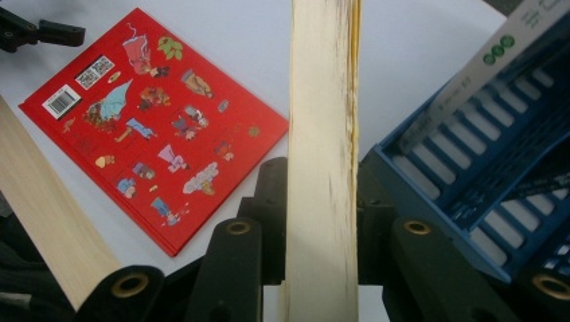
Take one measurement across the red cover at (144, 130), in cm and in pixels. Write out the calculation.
Actual size ≈ 17.2 cm
Opposite edges: (95, 182), (210, 63)
Size in pixels = √((210 − 95)² + (182 − 63)²) = 165 px
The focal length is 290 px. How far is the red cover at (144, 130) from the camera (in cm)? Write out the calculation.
Distance from the camera = focal length × actual size ÷ size in pixels = 290 × 17.2 ÷ 165 = 30.2 cm
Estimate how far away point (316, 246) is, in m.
0.067
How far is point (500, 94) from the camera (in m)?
0.315
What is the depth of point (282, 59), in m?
0.337
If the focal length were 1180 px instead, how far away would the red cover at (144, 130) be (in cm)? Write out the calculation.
Distance from the camera = focal length × actual size ÷ size in pixels = 1180 × 17.2 ÷ 165 = 123.0 cm
